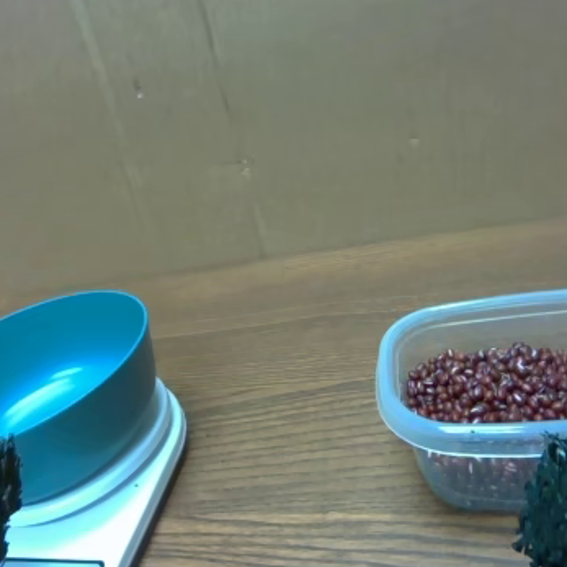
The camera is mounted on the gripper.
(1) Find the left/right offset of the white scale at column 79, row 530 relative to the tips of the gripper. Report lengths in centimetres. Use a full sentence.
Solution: The lateral shift required before the jaws line up with the white scale at column 79, row 530 is 11.7 centimetres to the left.
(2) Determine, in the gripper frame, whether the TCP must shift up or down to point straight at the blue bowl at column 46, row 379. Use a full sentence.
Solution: In the end effector's frame, pointing straight at the blue bowl at column 46, row 379 requires the gripper to move down.
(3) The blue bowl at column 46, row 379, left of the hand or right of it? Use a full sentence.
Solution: To reach the blue bowl at column 46, row 379, the hand has to go left.
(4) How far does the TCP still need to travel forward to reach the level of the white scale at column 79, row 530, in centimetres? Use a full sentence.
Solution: Moving straight along its axis, the tool tip reaches the level of the white scale at column 79, row 530 after 14.3 centimetres.
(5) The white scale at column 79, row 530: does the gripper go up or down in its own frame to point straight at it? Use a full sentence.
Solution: To aim directly at the white scale at column 79, row 530, the end effector must shift, in its own frame, down.
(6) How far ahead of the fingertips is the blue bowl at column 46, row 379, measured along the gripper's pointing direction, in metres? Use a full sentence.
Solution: Only counting the approach direction, the blue bowl at column 46, row 379 is forward of the fingertip plane by 0.267 metres.
